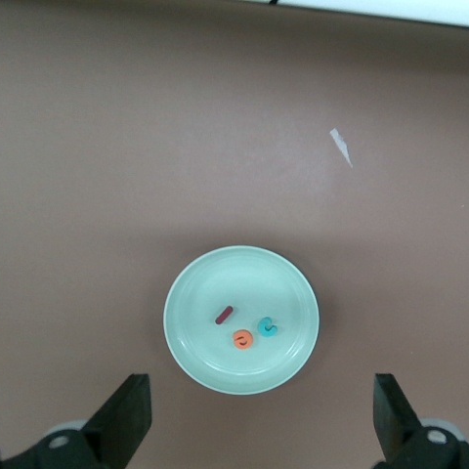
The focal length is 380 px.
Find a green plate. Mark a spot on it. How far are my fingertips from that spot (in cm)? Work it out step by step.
Where the fingertips would meet: pixel (263, 381), depth ≈ 16.4 cm
Green plate: pixel (200, 362), depth ≈ 50.0 cm
Ahead = object depth − fingertip depth = 50.0 − 16.4 = 33.6 cm
Right of the fingertips ≈ -10.4 cm
Down from the fingertips ≈ 10.1 cm
Total distance = √(ahead² + right² + down²) = √(33.6² + (-10.4)² + 10.1²) = 36.6 cm
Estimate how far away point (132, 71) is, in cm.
46.8
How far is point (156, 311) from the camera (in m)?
0.503
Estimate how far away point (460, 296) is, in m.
0.521
